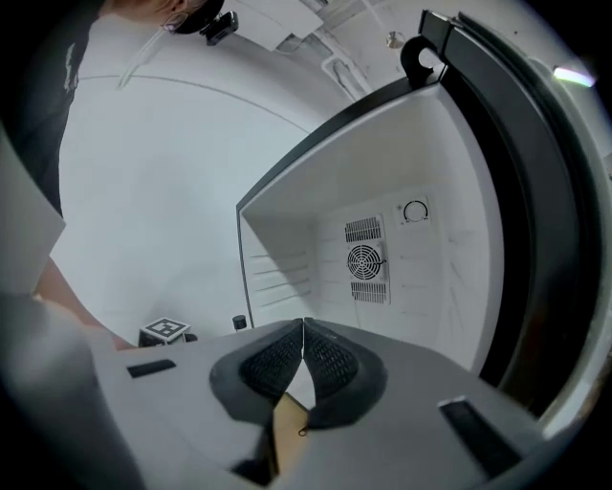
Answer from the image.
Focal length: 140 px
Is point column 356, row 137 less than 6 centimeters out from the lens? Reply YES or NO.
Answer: NO.
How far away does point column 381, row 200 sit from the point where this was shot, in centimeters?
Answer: 27.3 centimeters.
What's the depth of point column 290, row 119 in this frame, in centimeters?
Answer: 91.0 centimeters.
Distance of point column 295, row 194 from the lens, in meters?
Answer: 0.236 meters.
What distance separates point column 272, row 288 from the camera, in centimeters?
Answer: 34.0 centimeters.
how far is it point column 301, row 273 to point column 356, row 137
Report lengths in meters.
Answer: 0.342 meters.
